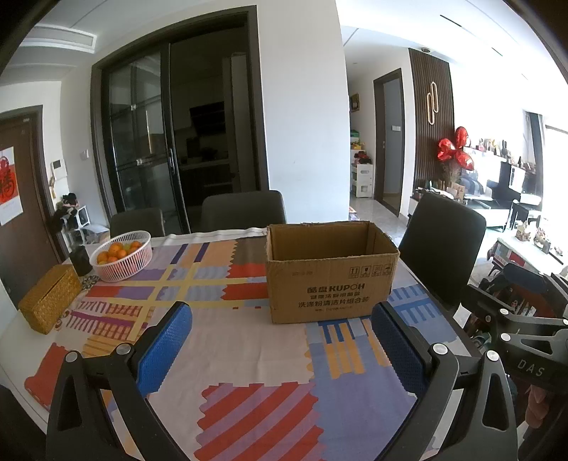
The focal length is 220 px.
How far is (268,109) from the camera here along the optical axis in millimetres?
1270

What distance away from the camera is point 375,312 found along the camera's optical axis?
0.335ft

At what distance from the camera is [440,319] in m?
0.354

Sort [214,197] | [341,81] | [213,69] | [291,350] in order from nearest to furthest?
[291,350], [214,197], [341,81], [213,69]

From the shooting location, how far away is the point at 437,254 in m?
0.710

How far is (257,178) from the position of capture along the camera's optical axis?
154.4 cm

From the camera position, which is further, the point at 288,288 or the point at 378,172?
the point at 378,172

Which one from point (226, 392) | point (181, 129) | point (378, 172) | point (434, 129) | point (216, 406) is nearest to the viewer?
point (216, 406)

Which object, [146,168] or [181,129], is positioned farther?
[181,129]

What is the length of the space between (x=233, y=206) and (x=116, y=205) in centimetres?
152.2

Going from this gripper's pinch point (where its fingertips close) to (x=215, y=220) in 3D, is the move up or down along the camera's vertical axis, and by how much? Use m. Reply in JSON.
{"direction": "up", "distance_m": 0.125}

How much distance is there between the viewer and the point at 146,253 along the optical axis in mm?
627

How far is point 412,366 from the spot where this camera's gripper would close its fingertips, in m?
0.086

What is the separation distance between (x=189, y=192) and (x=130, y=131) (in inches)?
77.77

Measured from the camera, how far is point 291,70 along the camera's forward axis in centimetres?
114.3

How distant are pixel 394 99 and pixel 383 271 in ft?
11.338

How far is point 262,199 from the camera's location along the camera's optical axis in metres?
0.934

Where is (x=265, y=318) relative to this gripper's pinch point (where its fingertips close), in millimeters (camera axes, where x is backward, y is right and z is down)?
(-295, -32, 124)

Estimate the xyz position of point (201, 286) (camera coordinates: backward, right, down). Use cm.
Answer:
(-53.1, -20.6, 11.7)

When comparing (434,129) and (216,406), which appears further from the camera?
(434,129)

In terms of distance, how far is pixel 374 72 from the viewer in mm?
2486

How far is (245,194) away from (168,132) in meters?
1.064

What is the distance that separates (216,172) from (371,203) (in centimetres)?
254.2

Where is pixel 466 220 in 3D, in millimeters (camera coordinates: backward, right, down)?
(-597, 692, -77)

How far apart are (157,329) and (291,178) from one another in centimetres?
150.0

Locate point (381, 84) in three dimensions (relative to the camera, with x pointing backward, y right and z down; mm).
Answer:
(-2597, 1629, -2562)

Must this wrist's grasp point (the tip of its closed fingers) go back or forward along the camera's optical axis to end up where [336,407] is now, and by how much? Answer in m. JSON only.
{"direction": "forward", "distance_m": 0.114}
